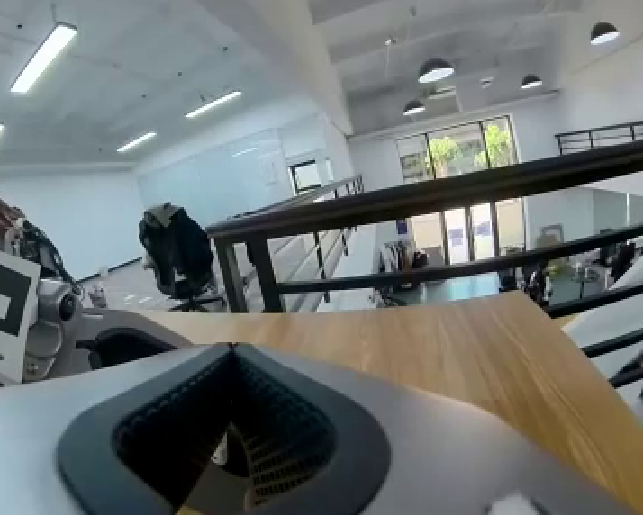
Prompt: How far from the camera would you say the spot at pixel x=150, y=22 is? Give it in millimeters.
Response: 2192 millimeters

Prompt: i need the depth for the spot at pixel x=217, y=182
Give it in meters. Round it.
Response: 5.16 meters

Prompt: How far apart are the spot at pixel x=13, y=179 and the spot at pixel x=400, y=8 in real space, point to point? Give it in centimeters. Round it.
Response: 763 centimeters

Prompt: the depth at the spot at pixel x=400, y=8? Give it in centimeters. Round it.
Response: 332 centimeters

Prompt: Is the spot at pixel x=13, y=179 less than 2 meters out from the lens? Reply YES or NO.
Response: NO

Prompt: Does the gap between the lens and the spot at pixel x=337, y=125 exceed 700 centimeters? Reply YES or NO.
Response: NO

